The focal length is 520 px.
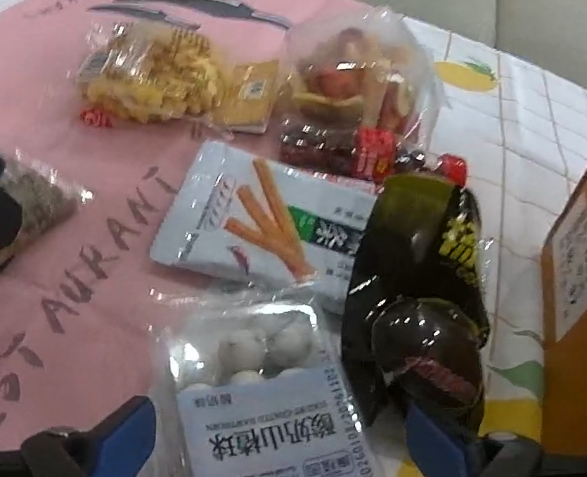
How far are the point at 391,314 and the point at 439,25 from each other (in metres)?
0.435

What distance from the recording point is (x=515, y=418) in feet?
0.623

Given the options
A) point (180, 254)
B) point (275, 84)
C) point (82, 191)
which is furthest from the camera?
point (275, 84)

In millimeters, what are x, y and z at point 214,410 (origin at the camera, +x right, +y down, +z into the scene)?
(-24, 53, 156)

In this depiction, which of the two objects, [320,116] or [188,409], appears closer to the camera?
[188,409]

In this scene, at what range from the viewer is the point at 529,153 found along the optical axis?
0.334 m

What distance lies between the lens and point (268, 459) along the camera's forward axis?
148 millimetres

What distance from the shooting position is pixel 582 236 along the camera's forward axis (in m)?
0.214

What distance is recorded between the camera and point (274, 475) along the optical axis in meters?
0.146

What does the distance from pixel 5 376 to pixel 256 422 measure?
0.308 ft

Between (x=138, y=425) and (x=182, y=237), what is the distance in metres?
0.113

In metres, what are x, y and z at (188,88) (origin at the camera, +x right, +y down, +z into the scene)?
(-0.055, -0.080, 0.267)

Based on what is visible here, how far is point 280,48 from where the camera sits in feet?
1.232

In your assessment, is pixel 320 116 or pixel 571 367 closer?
pixel 571 367

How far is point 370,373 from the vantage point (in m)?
0.175

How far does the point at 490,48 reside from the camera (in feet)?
1.551

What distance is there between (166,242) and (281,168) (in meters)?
0.061

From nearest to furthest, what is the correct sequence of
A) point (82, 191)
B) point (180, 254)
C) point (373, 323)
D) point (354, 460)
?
point (354, 460), point (373, 323), point (180, 254), point (82, 191)

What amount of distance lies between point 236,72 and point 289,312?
19.0 cm

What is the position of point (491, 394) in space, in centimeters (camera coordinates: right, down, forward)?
(8.1, 6.2, 19.7)

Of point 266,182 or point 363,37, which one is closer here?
point 266,182

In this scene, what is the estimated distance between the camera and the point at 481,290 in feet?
0.629

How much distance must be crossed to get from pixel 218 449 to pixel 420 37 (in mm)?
418
